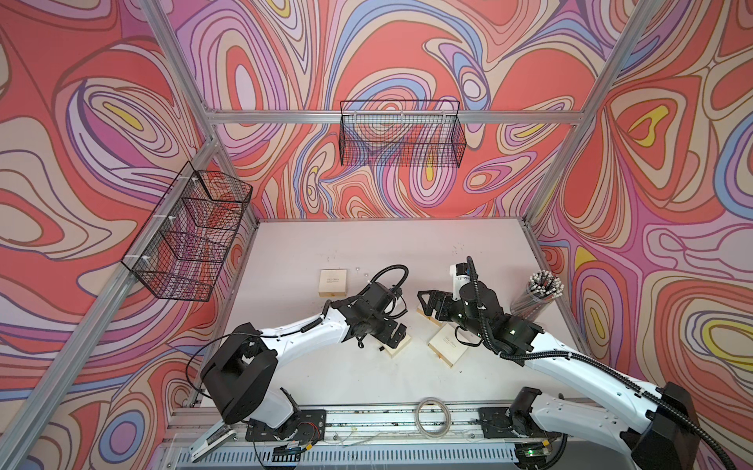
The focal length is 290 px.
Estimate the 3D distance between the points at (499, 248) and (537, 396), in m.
0.600
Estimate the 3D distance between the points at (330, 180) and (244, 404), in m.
0.847
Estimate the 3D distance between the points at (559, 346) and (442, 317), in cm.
24.1
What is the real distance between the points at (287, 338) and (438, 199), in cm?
88.7
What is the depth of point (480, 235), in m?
1.209
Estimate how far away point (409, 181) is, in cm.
112.7
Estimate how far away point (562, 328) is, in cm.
92.6
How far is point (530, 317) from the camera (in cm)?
90.8
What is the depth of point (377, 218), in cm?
126.4
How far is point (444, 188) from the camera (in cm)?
115.0
